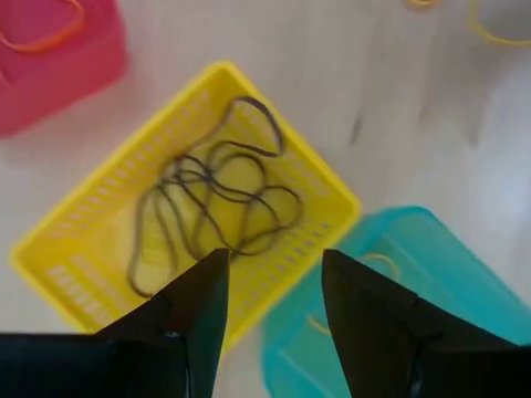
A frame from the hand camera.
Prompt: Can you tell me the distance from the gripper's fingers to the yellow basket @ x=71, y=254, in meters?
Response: Roughly 0.151 m.

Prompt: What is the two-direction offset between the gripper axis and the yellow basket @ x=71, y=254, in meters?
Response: Left 0.108 m, down 0.047 m.

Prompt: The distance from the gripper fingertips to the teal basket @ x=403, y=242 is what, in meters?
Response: Roughly 0.180 m.

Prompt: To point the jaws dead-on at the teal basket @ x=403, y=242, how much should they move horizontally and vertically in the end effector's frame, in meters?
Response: Right 0.109 m, down 0.057 m.

